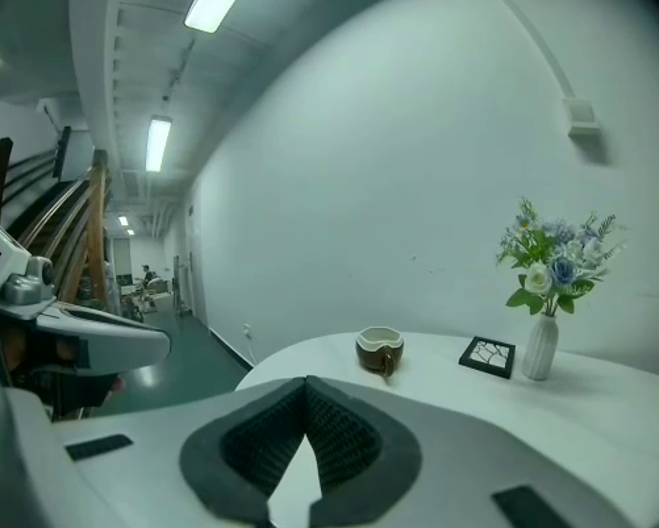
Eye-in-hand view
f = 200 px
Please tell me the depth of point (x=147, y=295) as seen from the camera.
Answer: 298.1 cm
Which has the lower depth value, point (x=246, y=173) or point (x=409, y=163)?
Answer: point (x=409, y=163)
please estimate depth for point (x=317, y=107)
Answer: 83.2 cm
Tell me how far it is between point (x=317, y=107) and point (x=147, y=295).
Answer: 434.7 cm
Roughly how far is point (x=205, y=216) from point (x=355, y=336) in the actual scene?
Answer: 222.4 cm
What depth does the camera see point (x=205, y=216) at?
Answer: 201.5 cm
